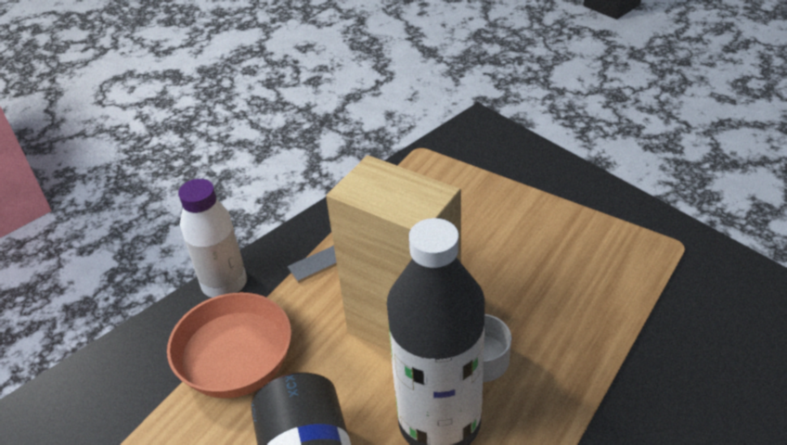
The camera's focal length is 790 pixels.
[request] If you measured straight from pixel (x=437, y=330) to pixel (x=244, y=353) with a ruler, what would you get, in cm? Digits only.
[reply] 24
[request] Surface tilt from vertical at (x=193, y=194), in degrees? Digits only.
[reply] 90
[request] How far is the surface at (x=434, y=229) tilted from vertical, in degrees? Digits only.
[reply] 90
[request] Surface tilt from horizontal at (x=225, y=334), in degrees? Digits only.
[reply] 0
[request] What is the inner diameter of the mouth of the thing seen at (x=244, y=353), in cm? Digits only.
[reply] 10
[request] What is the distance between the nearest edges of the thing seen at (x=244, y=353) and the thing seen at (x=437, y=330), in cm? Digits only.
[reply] 10
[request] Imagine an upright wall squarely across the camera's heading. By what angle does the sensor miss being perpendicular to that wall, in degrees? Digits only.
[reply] 46
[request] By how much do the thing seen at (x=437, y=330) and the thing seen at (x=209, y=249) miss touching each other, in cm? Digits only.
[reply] 20
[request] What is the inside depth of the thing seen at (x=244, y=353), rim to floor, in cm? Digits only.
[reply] 2
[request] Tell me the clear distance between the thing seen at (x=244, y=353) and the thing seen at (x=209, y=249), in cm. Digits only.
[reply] 2
